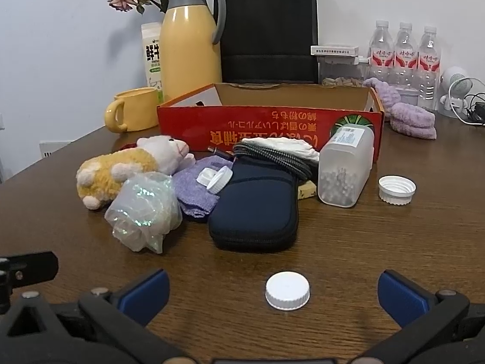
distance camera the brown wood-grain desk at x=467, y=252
24.1 centimeters
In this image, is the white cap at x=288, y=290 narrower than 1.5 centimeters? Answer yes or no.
no
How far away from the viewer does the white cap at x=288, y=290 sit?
20.2 centimeters
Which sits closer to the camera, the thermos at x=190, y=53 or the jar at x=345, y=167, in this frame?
the jar
